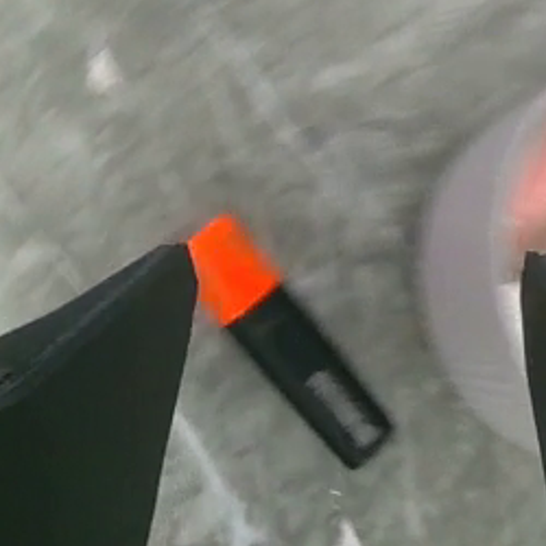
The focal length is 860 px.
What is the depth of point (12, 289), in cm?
29.5
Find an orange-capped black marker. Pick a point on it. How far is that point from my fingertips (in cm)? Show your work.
Where the fingertips would meet: pixel (356, 269), depth ≈ 14.9 cm
Orange-capped black marker: pixel (245, 293), depth ≈ 30.7 cm
Ahead = object depth - fingertip depth = 30.7 - 14.9 = 15.8 cm
Right of the fingertips ≈ -4.6 cm
Down from the fingertips ≈ 2.8 cm
Distance = sqrt(ahead^2 + right^2 + down^2) = sqrt(15.8^2 + (-4.6)^2 + 2.8^2) = 16.7 cm
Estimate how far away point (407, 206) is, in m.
0.350
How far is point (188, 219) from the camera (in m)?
0.320
